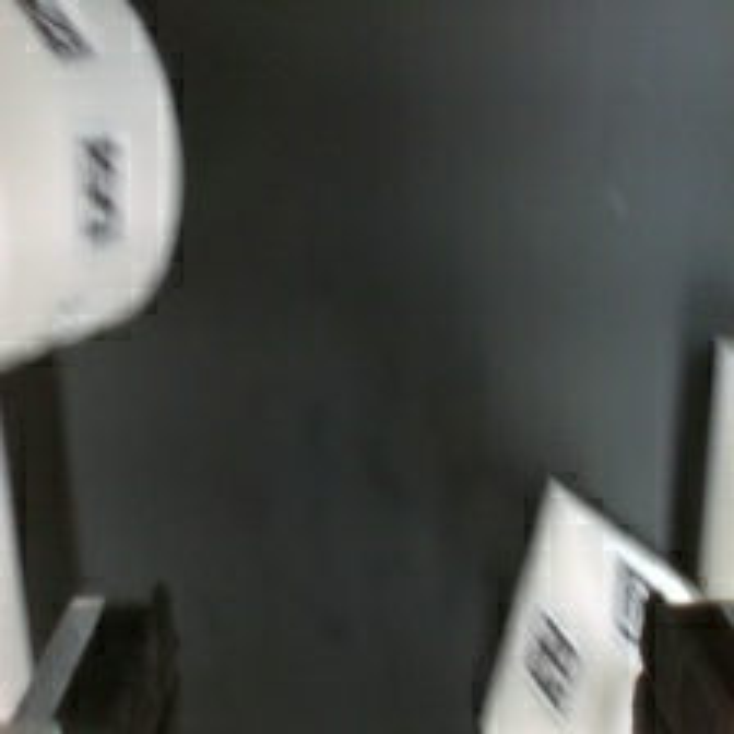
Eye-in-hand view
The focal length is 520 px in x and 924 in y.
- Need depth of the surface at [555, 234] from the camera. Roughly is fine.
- Around 24cm.
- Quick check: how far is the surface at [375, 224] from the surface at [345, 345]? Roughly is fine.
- Around 4cm.
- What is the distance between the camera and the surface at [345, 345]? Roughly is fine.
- Around 25cm.
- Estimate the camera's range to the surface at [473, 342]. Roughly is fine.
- Around 25cm.
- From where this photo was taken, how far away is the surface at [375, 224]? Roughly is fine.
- Around 24cm.
